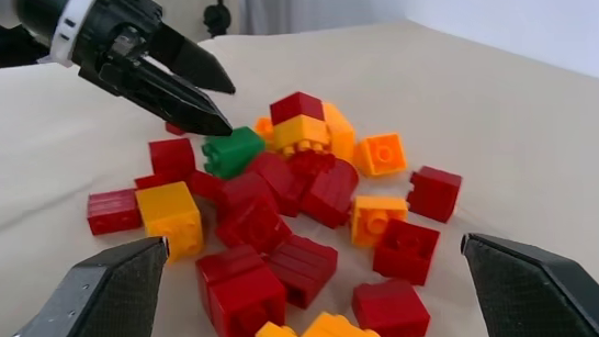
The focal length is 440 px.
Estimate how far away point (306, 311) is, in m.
0.227
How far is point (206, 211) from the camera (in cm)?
28.6
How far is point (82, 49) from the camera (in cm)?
25.2
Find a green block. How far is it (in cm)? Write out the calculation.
Location: (228, 155)
Edges: (206, 161), (265, 144)
Apparent span = √((265 - 206)² + (161 - 144)²) = 61 px
Real span ≈ 4.5 cm
Distance = focal length · real span / apparent span = 440 · 4.5 / 61 = 32.5 cm
